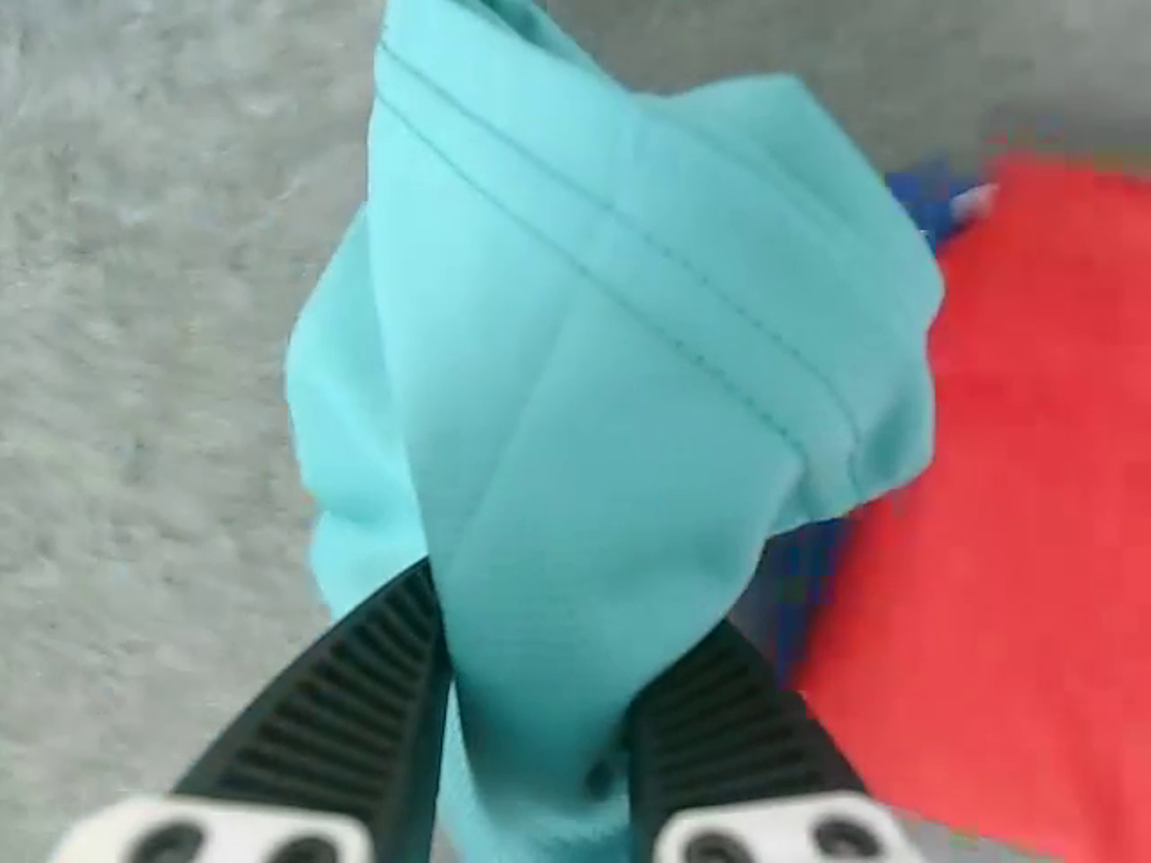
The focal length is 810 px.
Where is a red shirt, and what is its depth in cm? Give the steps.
Location: (1008, 522)
Edge pixels: (973, 220), (973, 829)
Apparent size = 829 - 220 = 609 px
Physical size ≈ 16.3 cm
Depth = focal length · physical size / apparent size = 810 · 16.3 / 609 = 21.7 cm
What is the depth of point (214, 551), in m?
0.24
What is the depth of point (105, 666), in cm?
24.9
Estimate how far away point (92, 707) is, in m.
0.25
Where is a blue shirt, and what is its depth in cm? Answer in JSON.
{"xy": [804, 576], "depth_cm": 21.7}
